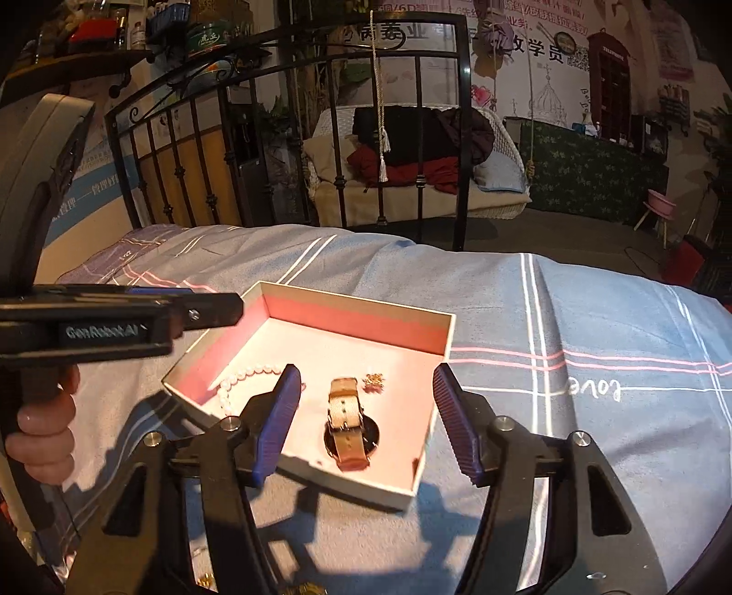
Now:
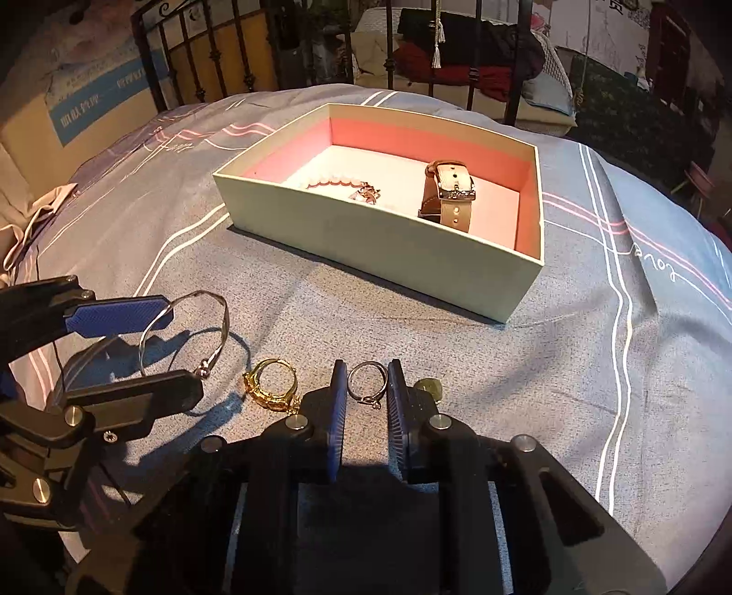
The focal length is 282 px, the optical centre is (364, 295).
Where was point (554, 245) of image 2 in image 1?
hidden
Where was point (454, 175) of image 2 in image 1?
[343, 410]
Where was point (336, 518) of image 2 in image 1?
out of view
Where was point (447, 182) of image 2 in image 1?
[336, 419]
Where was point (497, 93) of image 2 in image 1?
[449, 187]
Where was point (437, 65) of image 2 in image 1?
[384, 179]
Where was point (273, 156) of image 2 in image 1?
[212, 350]
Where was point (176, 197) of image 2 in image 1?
[139, 369]
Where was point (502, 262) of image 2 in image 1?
[380, 490]
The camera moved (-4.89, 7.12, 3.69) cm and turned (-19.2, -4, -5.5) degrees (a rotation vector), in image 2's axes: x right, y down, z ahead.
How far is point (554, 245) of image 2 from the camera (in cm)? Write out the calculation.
Same point in image 1: hidden, so can't triangulate
Depth by eye: about 17.2 cm
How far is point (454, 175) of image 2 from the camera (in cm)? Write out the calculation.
Same point in image 1: (343, 410)
Lens distortion: too large to triangulate
Depth by eye: about 12.7 cm
